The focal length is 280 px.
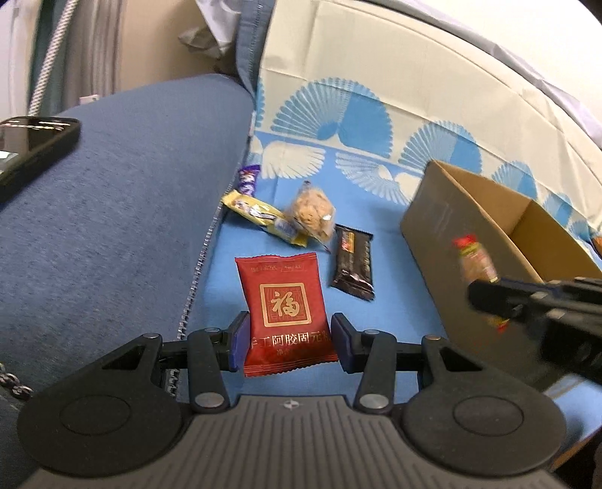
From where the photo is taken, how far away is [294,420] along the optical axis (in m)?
0.054

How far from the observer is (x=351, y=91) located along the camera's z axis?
535mm

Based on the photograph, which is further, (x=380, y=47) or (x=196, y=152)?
(x=380, y=47)

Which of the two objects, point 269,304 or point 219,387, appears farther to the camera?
point 269,304

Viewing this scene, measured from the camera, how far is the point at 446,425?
0.046 meters

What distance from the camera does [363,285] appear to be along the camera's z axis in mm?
301

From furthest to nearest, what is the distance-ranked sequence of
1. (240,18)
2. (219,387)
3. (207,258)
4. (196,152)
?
1. (240,18)
2. (207,258)
3. (196,152)
4. (219,387)

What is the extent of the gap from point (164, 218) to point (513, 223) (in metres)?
0.591

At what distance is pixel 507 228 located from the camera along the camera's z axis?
1.451 feet

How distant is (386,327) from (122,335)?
0.248 metres

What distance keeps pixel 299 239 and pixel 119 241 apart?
25.0 cm

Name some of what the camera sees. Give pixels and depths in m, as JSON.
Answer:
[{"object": "black bar", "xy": [354, 263], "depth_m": 0.319}, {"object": "yellow wrapper", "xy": [260, 214], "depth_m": 0.350}, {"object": "gold character", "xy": [286, 312], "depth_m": 0.155}, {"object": "box", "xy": [444, 233], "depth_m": 0.318}, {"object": "candy bar", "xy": [476, 260], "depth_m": 0.143}, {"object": "purple wrapper", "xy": [248, 179], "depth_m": 0.419}]

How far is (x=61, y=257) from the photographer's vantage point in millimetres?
79

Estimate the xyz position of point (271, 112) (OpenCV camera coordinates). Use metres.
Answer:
(-0.047, -0.295, 0.541)

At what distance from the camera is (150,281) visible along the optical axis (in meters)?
0.134

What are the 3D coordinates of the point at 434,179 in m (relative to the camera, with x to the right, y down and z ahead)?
(0.199, -0.101, 0.350)

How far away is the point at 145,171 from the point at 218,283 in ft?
0.528

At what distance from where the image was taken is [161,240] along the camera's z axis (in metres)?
0.149
